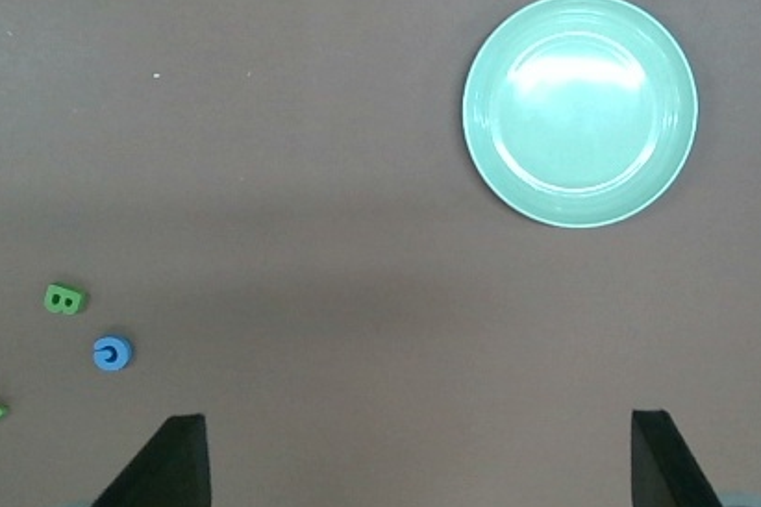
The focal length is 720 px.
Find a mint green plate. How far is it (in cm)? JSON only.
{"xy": [580, 95], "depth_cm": 62.3}
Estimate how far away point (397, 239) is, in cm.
63.8
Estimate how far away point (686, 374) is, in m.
0.646
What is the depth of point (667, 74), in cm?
61.4
